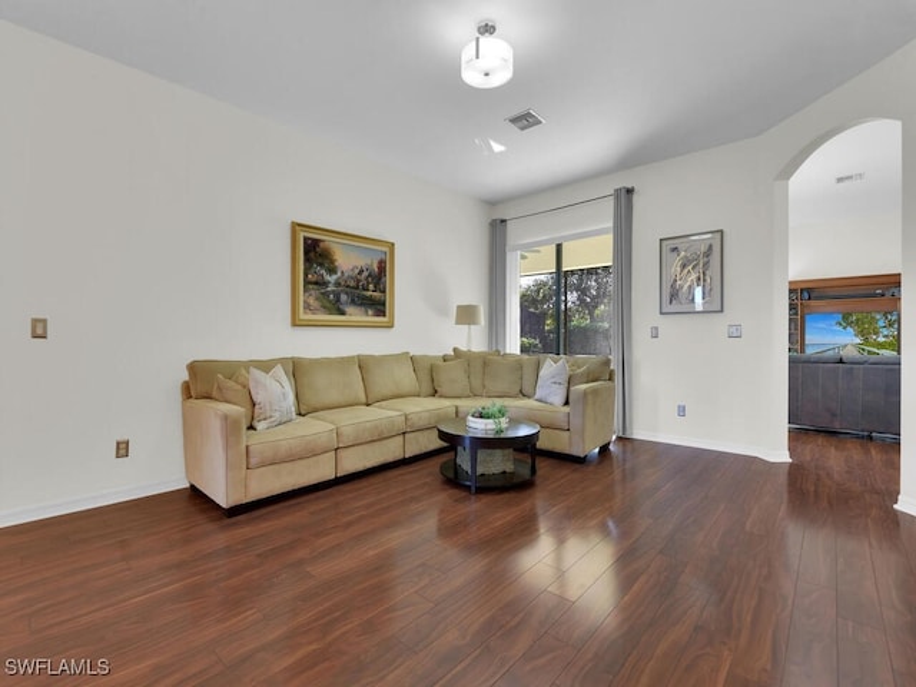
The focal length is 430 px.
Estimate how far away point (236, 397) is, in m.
2.842
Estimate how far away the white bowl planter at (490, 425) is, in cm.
307.6
